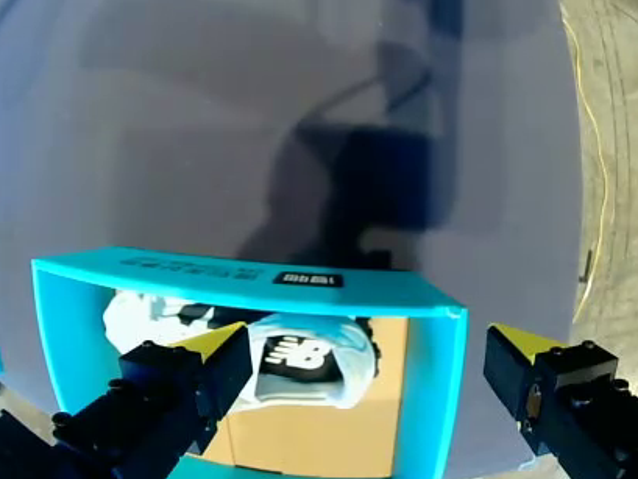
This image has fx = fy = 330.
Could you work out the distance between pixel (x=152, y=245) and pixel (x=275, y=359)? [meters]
About 0.192 m
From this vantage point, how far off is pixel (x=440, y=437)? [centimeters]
About 21.7 cm
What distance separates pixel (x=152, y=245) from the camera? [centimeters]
About 35.6 cm
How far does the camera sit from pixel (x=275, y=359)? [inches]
About 12.1 in
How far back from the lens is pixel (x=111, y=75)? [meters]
About 0.347 m
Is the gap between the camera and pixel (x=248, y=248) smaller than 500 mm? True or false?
True
